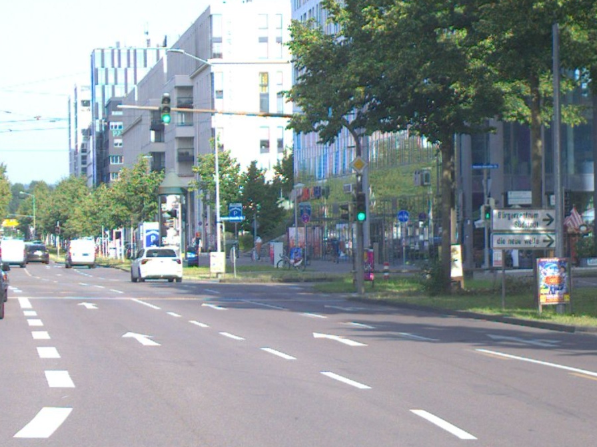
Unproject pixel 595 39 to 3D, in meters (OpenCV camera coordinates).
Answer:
(6.06, -3.74, 46.91)

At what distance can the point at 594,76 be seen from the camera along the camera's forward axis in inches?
1948

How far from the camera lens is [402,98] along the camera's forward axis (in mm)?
60421

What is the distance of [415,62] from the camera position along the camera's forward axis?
57.6m

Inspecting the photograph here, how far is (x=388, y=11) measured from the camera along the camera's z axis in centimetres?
5000

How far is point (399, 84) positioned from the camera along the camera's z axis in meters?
59.1

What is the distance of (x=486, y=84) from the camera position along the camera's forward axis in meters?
58.8

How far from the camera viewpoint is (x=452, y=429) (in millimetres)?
17230

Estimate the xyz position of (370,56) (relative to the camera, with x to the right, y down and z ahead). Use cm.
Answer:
(186, -430, 5908)

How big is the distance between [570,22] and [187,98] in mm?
26485

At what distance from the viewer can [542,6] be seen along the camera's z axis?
4077cm

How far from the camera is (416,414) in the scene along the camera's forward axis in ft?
61.4

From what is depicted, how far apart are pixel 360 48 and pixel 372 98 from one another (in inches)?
87.7

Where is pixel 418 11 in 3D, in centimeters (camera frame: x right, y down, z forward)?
(261, -461, 5008)
